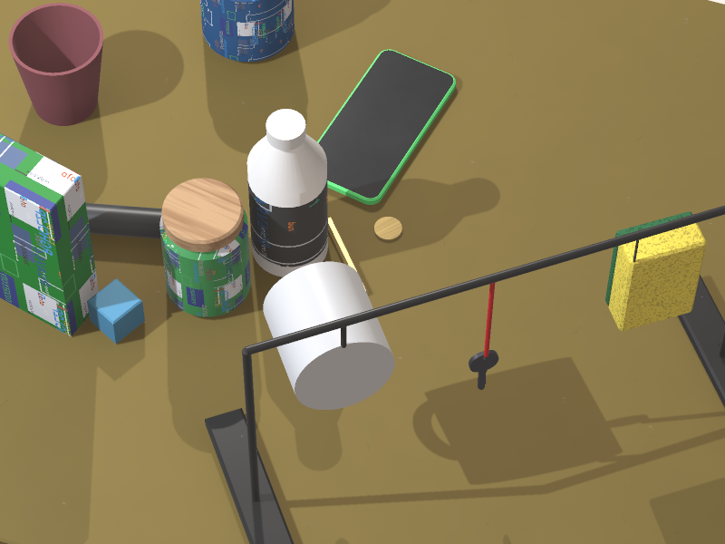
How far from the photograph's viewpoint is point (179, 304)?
6.279 ft

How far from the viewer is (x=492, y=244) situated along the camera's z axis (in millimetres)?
1964

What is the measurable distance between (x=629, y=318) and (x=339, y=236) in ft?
0.925

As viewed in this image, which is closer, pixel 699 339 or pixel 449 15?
pixel 699 339

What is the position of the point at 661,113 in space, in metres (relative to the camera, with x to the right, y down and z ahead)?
(0.252, -0.133, 2.041)

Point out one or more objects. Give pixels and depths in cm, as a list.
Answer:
- sponge [655,275]: 175.1 cm
- cup [59,61]: 204.3 cm

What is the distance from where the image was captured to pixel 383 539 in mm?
1811

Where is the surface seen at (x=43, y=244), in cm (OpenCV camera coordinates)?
(-24.0, -2.1, 181.7)

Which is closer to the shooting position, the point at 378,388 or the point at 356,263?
the point at 378,388

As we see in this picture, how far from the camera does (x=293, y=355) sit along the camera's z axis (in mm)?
1703

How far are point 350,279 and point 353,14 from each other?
1.426ft

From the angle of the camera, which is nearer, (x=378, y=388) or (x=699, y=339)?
(x=378, y=388)

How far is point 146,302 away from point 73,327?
0.207 ft

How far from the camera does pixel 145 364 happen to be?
6.223 ft

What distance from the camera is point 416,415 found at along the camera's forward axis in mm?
1872

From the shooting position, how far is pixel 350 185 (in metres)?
1.986

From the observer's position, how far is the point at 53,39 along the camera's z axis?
2024 mm

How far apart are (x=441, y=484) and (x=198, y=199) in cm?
28.7
